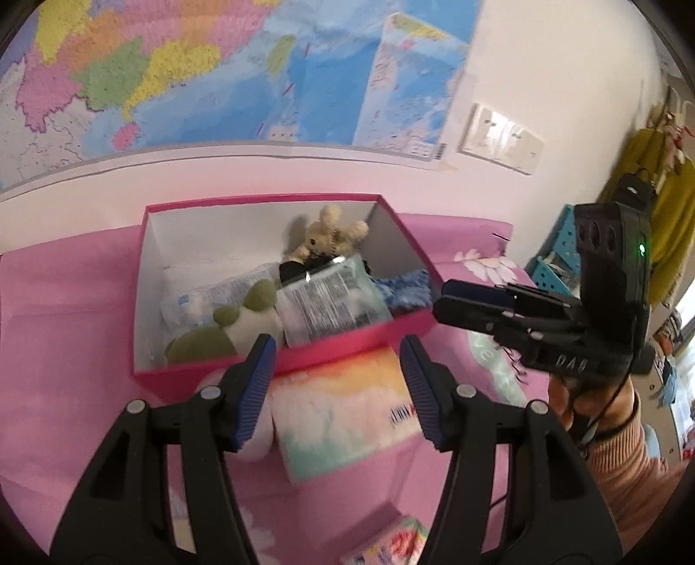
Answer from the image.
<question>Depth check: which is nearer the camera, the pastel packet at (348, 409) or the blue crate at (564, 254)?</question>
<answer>the pastel packet</answer>
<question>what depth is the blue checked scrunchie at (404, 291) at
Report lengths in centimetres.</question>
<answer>23.4 cm</answer>
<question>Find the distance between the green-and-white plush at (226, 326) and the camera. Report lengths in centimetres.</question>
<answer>20.9 cm</answer>
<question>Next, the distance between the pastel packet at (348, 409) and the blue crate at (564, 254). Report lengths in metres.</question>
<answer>0.876 m</answer>
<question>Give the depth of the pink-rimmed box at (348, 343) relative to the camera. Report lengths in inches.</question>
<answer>7.8 in</answer>
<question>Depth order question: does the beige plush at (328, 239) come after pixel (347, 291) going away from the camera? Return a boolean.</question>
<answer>true</answer>
